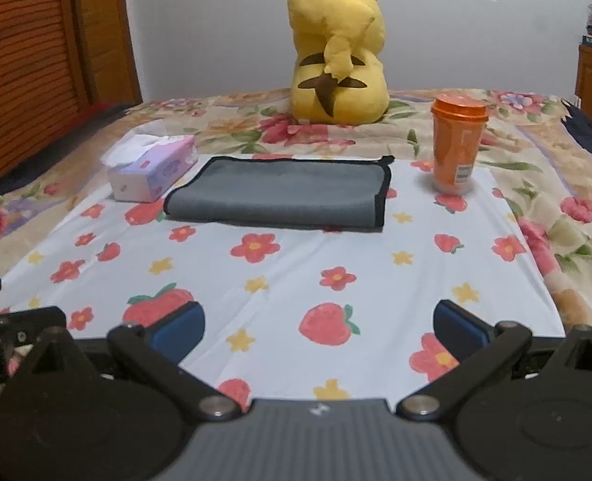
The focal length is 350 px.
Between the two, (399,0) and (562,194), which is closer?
(562,194)

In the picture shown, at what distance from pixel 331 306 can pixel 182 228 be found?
0.788 ft

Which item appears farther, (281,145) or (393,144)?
(281,145)

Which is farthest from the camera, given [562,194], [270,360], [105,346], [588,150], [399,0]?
[399,0]

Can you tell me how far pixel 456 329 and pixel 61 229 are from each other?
0.57m

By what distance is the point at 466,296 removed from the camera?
1.014 ft

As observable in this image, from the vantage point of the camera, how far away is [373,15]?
24.81 inches

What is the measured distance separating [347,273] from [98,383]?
0.31 m

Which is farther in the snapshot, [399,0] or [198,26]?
[198,26]

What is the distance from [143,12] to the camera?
1591 mm

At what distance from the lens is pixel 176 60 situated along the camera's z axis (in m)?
1.75

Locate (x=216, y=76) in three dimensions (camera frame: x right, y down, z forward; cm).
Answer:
(-46.7, -92.2, 178.1)

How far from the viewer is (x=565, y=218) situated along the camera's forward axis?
40.2 centimetres

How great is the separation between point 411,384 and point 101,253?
1.323 ft

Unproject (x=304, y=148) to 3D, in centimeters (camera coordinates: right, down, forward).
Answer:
(1.6, -18.6, 68.8)

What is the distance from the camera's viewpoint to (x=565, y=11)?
1075mm

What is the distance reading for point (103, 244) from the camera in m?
0.43

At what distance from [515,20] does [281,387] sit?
1903 mm

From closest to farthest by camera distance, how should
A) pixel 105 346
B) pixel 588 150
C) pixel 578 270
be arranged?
pixel 105 346 < pixel 578 270 < pixel 588 150

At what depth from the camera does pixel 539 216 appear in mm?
426

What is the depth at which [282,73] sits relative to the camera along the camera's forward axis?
170.5cm

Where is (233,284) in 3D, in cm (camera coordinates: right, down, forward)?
(-6.5, 4.6, 35.9)

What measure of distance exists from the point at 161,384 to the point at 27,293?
17.46 inches
